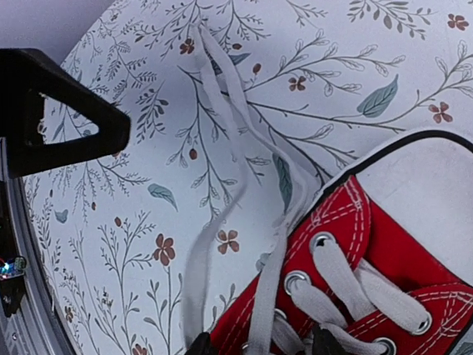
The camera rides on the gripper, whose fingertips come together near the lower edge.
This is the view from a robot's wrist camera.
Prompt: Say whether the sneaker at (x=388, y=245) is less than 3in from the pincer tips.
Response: Yes

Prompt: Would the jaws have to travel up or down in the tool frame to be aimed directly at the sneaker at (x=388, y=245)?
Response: Up

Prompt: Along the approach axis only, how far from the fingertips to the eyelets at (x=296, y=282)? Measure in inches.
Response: 0.4in

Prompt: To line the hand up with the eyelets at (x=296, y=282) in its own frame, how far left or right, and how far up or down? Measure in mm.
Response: Right: 11mm / up: 22mm

